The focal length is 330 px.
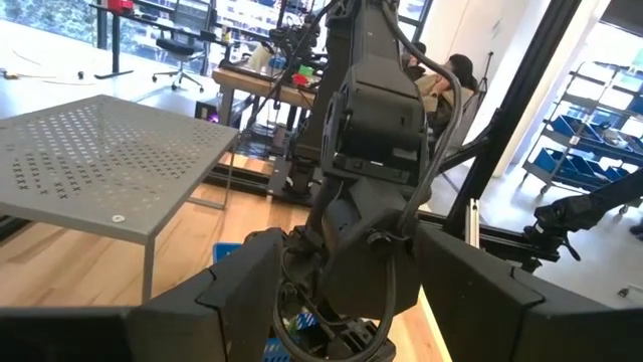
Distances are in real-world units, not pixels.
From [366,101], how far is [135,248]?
40.0 centimetres

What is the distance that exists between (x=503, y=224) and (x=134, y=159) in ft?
10.355

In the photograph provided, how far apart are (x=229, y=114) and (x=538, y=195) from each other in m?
3.688

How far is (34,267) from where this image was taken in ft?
1.260

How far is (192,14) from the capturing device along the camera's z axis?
3.775 meters

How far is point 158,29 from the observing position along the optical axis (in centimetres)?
379.2

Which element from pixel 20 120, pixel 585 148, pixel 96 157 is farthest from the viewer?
pixel 585 148

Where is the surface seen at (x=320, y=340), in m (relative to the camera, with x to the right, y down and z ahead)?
(-0.002, 0.130, 0.269)

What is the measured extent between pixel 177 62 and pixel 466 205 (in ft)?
14.131

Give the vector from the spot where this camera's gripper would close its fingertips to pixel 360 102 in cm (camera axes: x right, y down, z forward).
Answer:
(1.6, -7.8, 12.5)

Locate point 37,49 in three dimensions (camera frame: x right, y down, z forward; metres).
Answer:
(-3.386, -1.590, 3.814)

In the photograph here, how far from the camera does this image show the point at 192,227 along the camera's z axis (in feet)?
1.748

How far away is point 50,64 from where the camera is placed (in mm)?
3532

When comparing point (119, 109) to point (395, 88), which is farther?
point (119, 109)

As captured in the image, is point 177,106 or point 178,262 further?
point 177,106

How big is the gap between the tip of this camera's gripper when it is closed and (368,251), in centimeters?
8.1

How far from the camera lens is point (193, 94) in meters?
4.063

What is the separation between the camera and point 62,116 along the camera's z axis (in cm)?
41.5

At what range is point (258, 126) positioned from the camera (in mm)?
2906

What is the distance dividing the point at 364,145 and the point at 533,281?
177mm

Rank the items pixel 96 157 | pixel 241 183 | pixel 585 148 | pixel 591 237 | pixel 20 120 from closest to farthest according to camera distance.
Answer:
pixel 96 157
pixel 20 120
pixel 241 183
pixel 591 237
pixel 585 148

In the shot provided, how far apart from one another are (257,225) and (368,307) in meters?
0.415

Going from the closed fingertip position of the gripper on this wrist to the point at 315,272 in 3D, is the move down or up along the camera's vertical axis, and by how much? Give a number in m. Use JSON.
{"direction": "down", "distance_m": 0.053}

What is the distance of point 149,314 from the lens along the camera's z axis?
0.037 m

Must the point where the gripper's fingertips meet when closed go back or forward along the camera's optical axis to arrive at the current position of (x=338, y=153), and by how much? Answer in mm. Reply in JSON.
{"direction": "forward", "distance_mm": 129}

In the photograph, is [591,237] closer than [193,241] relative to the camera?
No

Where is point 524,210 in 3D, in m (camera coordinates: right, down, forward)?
(2.085, 0.274, 3.343)
